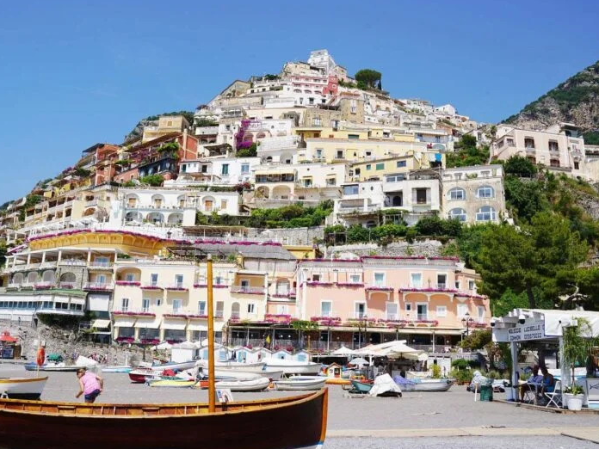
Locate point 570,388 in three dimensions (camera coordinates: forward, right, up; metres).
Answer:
(17.67, 7.95, -4.82)

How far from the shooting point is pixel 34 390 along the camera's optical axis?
58.1ft

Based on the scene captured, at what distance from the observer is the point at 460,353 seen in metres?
38.6

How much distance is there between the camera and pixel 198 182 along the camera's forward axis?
7048 cm

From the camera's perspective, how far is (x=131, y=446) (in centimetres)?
654

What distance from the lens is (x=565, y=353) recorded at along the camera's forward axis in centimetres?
1745

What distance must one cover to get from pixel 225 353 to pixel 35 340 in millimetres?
18012

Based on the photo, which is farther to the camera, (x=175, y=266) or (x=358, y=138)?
(x=358, y=138)

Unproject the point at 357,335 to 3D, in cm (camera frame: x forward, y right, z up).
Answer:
(4398, 432, -829)

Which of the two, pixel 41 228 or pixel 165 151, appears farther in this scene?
pixel 165 151

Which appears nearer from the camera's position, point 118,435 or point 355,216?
point 118,435

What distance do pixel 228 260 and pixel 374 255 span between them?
12.2m

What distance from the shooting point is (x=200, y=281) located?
47078mm

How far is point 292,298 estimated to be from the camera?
46.9 m

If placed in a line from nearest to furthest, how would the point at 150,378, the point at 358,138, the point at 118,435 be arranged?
the point at 118,435 → the point at 150,378 → the point at 358,138

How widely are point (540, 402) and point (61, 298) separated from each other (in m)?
40.6

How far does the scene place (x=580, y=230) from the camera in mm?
57899

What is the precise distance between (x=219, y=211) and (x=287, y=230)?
383 inches

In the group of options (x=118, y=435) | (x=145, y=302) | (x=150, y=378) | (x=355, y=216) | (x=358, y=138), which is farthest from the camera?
(x=358, y=138)

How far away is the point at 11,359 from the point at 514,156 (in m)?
53.5

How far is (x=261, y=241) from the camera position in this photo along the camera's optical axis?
56328mm

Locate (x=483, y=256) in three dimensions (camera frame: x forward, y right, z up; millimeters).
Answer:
(36622, 11379, -1982)

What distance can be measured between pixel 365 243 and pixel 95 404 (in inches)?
1890
